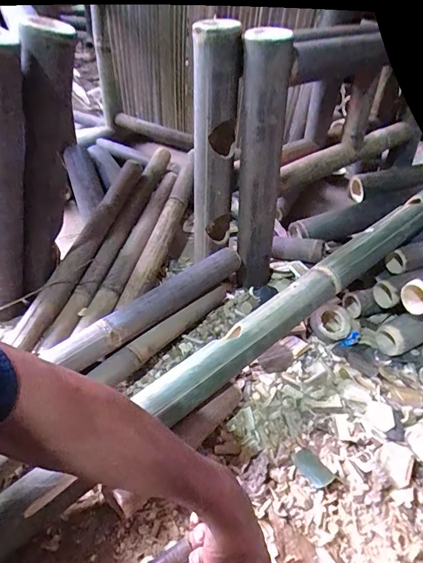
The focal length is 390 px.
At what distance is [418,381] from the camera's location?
2.414ft

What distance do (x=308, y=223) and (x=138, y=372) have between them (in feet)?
1.797

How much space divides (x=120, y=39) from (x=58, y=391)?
108.0 centimetres

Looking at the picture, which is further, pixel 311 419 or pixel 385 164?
pixel 385 164

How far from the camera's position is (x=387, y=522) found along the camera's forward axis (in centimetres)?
56.0

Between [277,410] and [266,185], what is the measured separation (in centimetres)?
40.2

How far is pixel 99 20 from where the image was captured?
1058 millimetres

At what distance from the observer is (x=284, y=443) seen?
63.4 cm

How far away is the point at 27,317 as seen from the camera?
0.682 metres

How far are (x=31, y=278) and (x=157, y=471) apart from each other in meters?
0.533

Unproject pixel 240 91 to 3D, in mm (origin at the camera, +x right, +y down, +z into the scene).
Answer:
(48, -314, 643)

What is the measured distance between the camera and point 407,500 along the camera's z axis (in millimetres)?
580

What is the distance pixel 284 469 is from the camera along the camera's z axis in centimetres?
60.1

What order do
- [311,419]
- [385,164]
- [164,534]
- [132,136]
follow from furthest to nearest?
[132,136] > [385,164] > [311,419] > [164,534]

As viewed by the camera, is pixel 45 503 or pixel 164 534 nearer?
pixel 45 503

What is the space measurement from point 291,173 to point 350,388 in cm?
42.7

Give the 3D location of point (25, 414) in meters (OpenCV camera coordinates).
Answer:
(-0.125, 0.090, 0.263)

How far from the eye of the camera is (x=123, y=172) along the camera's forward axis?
94.0 cm

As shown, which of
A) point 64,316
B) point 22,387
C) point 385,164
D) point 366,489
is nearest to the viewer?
point 22,387

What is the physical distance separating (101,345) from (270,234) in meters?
0.395

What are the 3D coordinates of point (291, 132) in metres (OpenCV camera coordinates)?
(0.211, -0.396, 1.033)

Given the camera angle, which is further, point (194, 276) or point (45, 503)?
point (194, 276)

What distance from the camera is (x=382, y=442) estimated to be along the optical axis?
632 millimetres
